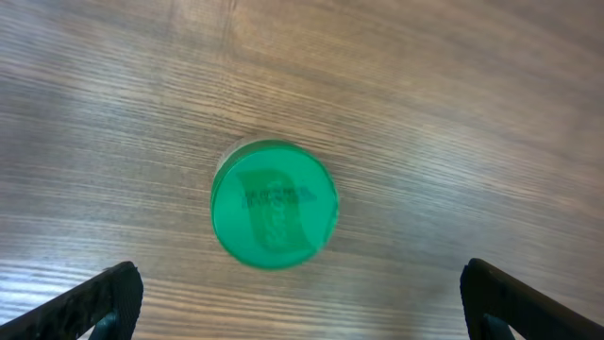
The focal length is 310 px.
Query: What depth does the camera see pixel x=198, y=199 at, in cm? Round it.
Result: ~23 centimetres.
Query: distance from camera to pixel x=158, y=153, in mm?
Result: ~215 millimetres.
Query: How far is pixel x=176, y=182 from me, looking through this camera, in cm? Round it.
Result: ~22 centimetres.
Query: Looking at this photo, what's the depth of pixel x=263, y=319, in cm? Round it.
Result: ~26 centimetres.
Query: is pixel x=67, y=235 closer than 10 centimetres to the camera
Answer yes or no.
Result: No.
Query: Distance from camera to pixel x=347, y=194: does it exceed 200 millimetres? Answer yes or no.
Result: Yes.
